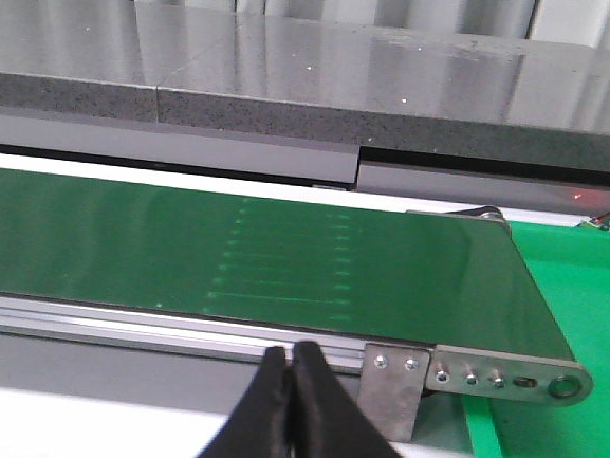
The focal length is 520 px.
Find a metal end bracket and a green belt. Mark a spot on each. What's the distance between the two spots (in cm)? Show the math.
Metal end bracket: pixel (482, 372), depth ≈ 26.9 cm
Green belt: pixel (219, 255), depth ≈ 32.9 cm
Offset across the image ≈ 15.5 cm
Depth offset = 32.9 - 26.9 = 6.0 cm
Distance = √(offset across the image² + depth offset²) = √(15.5² + 6.0²) = 16.6 cm
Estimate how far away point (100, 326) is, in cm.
28.8
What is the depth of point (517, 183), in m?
0.57
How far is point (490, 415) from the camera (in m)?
0.28
